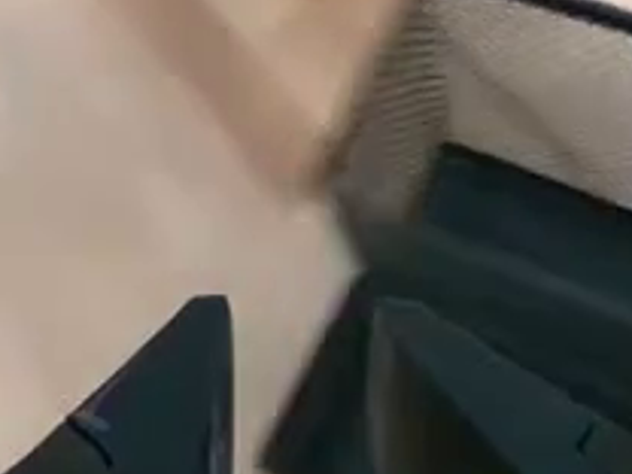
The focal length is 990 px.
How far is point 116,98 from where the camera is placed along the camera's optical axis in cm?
30.5

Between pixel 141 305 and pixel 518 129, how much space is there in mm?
115

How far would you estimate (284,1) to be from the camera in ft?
1.01

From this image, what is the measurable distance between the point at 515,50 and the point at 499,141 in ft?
0.19

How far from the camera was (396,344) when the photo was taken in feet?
0.32

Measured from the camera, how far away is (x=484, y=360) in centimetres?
9.1

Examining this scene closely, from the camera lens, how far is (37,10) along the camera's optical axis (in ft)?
1.05

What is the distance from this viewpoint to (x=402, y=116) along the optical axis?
20.2 centimetres

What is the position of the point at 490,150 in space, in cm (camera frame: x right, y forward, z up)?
(4.6, 26.8, 2.3)

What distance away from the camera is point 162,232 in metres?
0.29

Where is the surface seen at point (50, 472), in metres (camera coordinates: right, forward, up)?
(-0.018, 0.066, -0.016)

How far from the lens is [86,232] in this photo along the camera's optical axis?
292 mm

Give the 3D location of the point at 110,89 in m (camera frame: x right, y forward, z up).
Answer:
(-0.065, 0.306, 0.047)

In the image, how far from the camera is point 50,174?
300mm
